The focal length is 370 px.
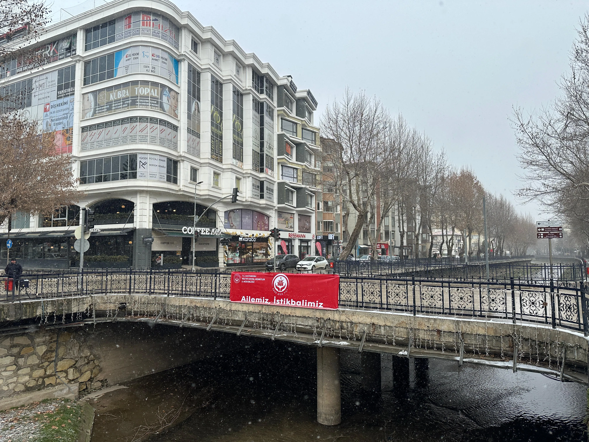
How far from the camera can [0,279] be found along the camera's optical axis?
11.7 meters

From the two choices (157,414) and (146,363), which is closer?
(157,414)

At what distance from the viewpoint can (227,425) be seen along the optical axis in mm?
11117

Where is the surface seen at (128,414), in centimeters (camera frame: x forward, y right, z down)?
(1145, -520, 603)

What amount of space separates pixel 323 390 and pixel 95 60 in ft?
117

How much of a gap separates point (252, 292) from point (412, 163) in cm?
2649

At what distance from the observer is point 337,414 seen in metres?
10.8

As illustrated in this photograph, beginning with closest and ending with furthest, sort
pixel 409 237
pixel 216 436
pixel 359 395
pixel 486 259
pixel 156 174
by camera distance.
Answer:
pixel 216 436 < pixel 359 395 < pixel 486 259 < pixel 156 174 < pixel 409 237

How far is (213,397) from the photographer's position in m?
13.1

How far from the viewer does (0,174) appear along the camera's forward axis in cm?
1695

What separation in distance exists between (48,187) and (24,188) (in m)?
2.53

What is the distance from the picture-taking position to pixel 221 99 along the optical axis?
3959 cm

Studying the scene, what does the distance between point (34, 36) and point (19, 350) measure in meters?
9.83

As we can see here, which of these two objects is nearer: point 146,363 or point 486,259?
point 146,363

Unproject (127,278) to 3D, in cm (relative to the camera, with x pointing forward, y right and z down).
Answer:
(1434, -655, 225)

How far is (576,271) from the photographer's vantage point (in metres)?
31.3

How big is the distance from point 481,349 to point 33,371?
1272 centimetres

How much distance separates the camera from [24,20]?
34.1ft

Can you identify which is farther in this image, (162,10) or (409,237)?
(409,237)

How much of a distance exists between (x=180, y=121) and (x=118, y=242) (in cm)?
1230

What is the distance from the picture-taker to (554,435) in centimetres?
1022

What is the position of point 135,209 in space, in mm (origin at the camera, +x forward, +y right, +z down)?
(31609, -13720, -1027)

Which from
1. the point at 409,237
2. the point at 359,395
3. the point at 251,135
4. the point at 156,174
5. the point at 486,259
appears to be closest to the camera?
the point at 359,395
